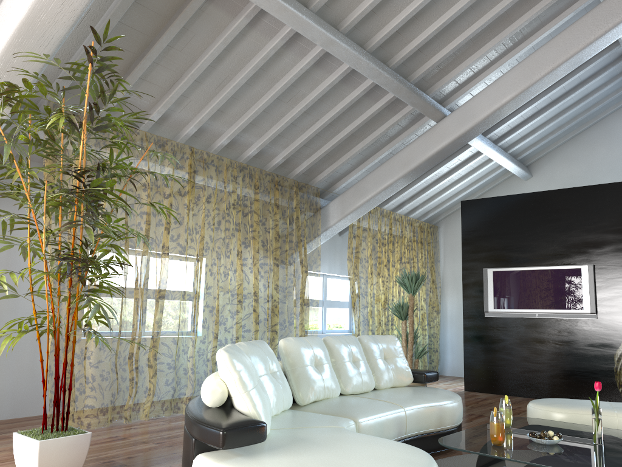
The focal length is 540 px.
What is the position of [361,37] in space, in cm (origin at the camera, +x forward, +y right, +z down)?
(499, 46, -182)

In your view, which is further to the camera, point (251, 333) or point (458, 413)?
point (251, 333)

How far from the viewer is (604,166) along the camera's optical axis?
317 inches

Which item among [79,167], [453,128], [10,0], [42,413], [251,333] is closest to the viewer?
[79,167]

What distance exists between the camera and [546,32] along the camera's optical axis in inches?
227

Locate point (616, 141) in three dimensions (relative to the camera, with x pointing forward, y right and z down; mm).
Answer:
(7995, 4530, -1357)

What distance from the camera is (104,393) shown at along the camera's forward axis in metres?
8.59

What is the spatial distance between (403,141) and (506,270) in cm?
217

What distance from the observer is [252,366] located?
8.95 feet

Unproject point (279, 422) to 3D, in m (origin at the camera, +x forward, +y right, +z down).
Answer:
(2.84, -0.17, 0.99)

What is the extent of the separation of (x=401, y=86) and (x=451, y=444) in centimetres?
369

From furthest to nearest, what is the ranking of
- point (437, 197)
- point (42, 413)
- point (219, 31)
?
1. point (437, 197)
2. point (42, 413)
3. point (219, 31)

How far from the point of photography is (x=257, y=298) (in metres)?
13.5

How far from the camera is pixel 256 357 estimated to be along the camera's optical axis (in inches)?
120

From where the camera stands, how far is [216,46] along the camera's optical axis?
443cm

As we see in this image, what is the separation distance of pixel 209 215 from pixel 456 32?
20.9 ft

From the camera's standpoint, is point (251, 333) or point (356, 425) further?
point (251, 333)

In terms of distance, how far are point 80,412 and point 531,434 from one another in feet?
25.1

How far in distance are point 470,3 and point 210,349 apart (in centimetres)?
691

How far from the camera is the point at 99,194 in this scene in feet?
9.45

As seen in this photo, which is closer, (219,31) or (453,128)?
(219,31)

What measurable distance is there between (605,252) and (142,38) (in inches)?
219

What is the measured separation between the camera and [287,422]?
2.85 m
